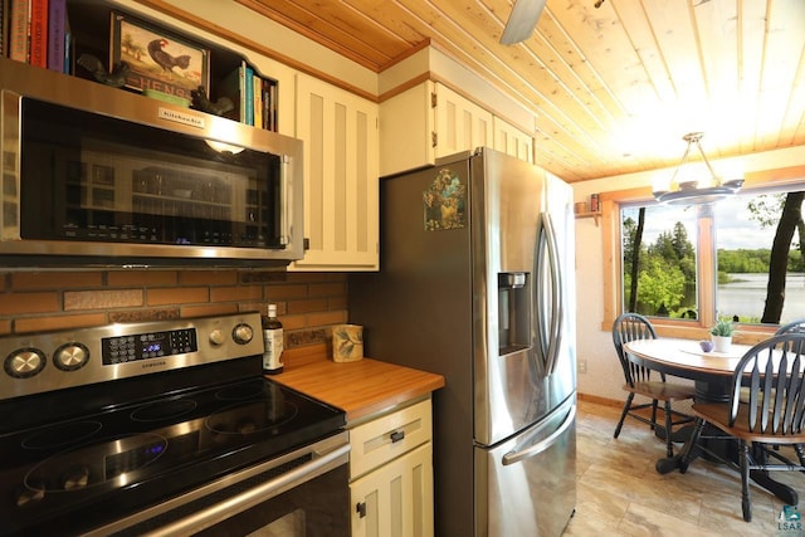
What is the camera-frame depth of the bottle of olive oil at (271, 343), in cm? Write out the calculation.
Edges: (273, 303), (274, 373)
True size across the line of sight ≈ 29.0 cm
Size in pixels = √((274 − 273)² + (373 − 303)²) = 70 px
Focal length ≈ 360 px
Depth = focal length × true size ÷ size in pixels = 360 × 29.0 ÷ 70 = 149.1 cm
